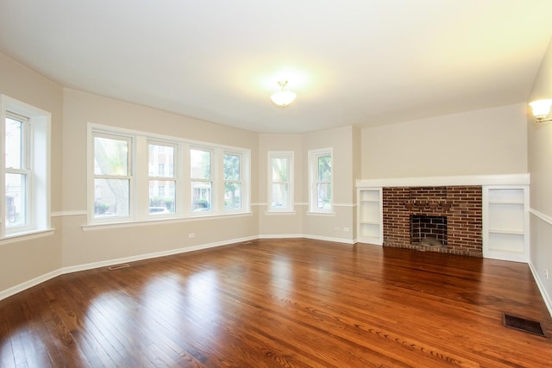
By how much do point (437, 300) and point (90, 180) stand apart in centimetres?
509

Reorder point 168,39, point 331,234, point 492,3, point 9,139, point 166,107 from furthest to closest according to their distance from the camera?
point 331,234
point 166,107
point 9,139
point 168,39
point 492,3

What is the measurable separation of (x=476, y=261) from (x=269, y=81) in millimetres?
4620

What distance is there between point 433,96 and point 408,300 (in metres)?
3.18

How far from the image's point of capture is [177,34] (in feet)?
8.45

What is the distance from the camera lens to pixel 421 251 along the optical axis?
5.51 m

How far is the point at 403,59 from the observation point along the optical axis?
10.1 feet

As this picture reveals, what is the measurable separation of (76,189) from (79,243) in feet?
2.75

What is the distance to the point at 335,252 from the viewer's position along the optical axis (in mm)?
5336

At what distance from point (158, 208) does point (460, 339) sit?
4.88 metres

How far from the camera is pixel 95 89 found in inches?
158

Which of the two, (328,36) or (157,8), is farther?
(328,36)

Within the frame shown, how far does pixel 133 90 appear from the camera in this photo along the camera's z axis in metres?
4.04

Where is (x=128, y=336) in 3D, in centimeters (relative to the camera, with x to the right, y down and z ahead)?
(-126, 130, 228)

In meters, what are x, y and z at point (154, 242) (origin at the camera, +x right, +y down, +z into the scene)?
(-2.26, 1.09, 5.01)

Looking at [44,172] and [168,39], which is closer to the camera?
[168,39]

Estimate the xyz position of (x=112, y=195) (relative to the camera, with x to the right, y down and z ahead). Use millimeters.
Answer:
(-2791, 191, 4586)

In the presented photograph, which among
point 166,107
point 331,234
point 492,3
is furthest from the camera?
point 331,234

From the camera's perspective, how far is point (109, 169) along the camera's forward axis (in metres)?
4.54

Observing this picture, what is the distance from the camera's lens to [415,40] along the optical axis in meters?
2.69

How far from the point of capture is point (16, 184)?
11.4 ft

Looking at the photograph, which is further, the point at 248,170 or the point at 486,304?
the point at 248,170

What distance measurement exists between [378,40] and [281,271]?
128 inches
